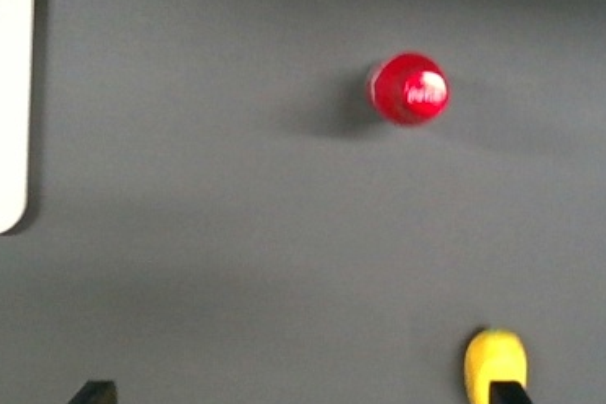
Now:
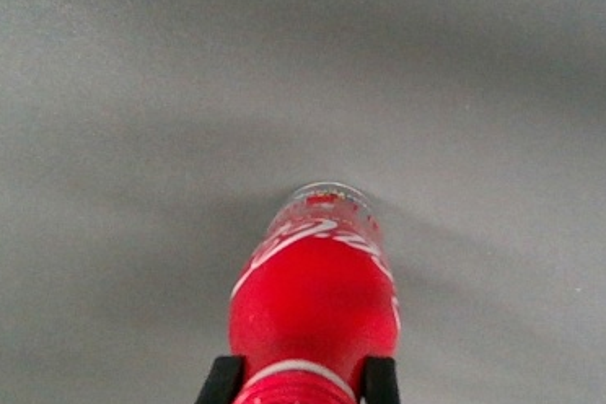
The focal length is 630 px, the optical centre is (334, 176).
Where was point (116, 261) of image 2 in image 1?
[274, 117]
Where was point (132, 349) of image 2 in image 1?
[285, 167]
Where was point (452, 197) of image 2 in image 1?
[452, 66]
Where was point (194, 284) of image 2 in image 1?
[318, 126]
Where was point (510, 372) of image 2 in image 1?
[491, 159]
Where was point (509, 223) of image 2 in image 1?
[483, 77]
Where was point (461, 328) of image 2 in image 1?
[463, 137]
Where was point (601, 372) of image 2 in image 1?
[540, 155]
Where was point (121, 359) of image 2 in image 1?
[279, 173]
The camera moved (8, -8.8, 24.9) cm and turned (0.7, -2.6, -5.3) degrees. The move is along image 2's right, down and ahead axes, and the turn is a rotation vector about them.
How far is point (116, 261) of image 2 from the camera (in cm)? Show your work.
Match in image 1: (274, 117)
Lens distortion: small
Corrected for the turn = (274, 117) rotated by (-0.7, 2.6, 5.3) degrees = (308, 121)
Parallax in x = 308 - 116 = 192 px
Pixels from centre = 308 - 334 = -26 px
Depth = (focal length · move right - pixels from centre · move ahead) / parallax = (630 · 8 - (-26) · 24.9) / 192 = (5040 - (-647.4)) / 192 = 5687.4 / 192 = 29.6 cm
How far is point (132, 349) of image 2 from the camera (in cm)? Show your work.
Match in image 1: (285, 167)
Lens distortion: small
Corrected for the turn = (285, 167) rotated by (-0.7, 2.6, 5.3) degrees = (314, 172)
Parallax in x = 314 - 132 = 182 px
Pixels from centre = 314 - 334 = -20 px
Depth = (focal length · move right - pixels from centre · move ahead) / parallax = (630 · 8 - (-20) · 24.9) / 182 = (5040 - (-498)) / 182 = 5538 / 182 = 30.4 cm
